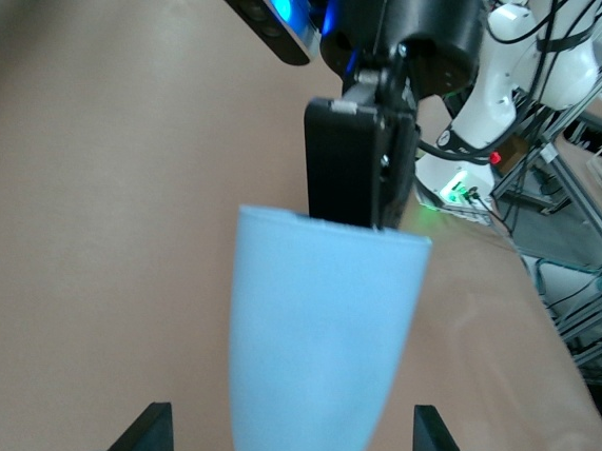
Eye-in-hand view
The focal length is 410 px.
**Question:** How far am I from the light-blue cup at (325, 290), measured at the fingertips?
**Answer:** 5.6 cm

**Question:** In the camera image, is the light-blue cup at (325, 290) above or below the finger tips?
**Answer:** above

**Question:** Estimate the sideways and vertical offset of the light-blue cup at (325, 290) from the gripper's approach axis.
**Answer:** 1.2 cm to the right; 4.4 cm up

